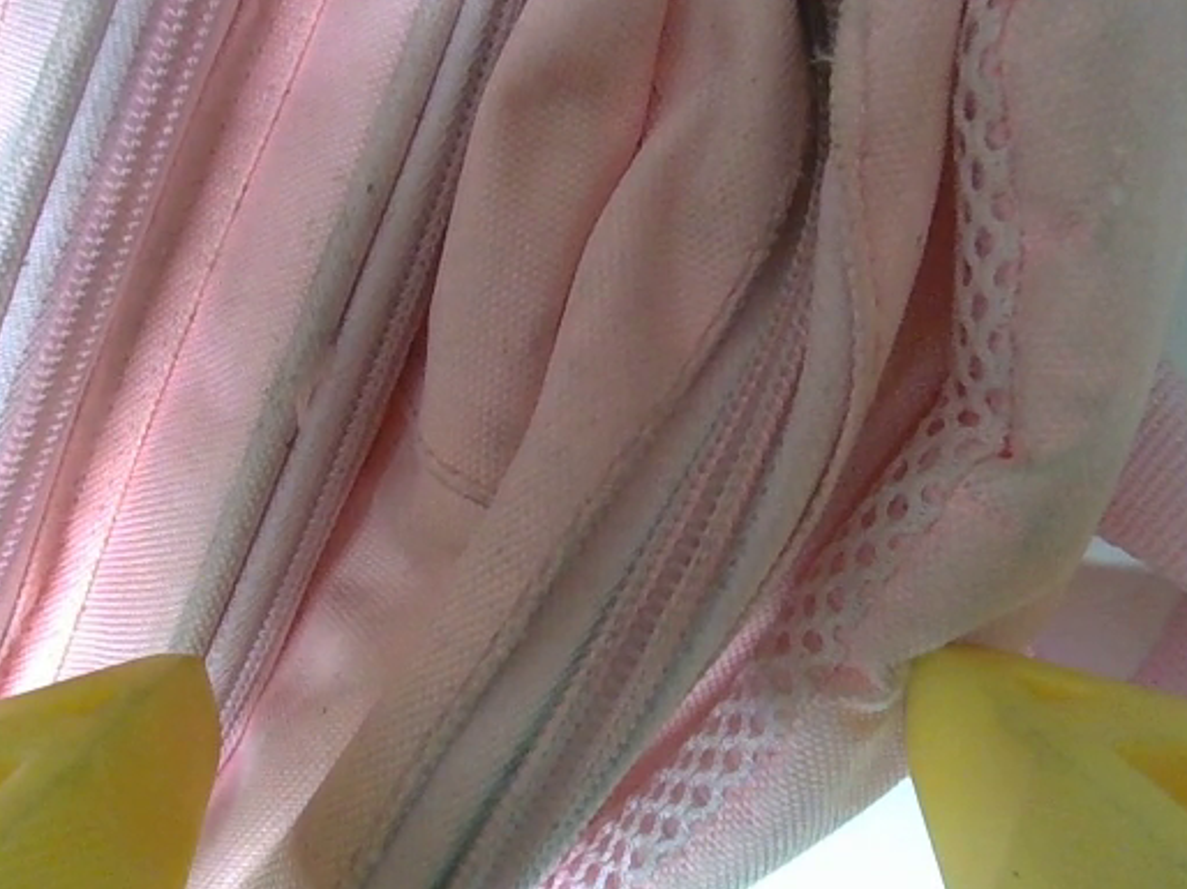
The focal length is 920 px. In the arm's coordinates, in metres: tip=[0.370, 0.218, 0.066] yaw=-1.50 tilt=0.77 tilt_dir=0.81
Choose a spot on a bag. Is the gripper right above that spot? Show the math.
Bag: at (534, 282)
Spot straight below the gripper: (557, 699)
Error right in the picture ≈ -0.002 m
Error up in the picture ≈ 0.043 m
Picture right, in the arm's axes = (cos(yaw), sin(yaw)) = (cos(-1.50), sin(-1.50)) = (0.071, -0.997)
Picture up, in the arm's axes = (-sin(yaw), cos(yaw)) = (0.997, 0.071)
Move = error right × picture right + error up × picture up = -0.002 × (0.071, -0.997) + 0.043 × (0.997, 0.071) = (0.043, 0.005) m
Target = tip + move = (0.370, 0.218) + (0.043, 0.005) = (0.413, 0.223) m
Distance to move = √(0.043² + 0.005²) = 0.043 m
Lined up (within 0.02 m)? 0.043 ≥ 0.02, so no
